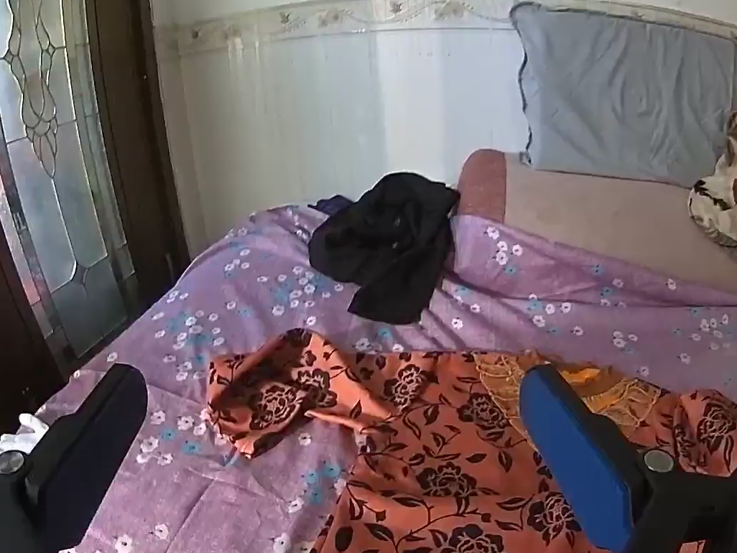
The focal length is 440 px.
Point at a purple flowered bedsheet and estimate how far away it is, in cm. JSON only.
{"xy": [194, 545], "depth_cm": 35.3}
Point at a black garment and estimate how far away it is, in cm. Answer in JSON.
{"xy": [389, 243], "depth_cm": 84.2}
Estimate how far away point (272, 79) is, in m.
1.11
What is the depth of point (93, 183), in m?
0.98
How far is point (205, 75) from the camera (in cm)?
117.0
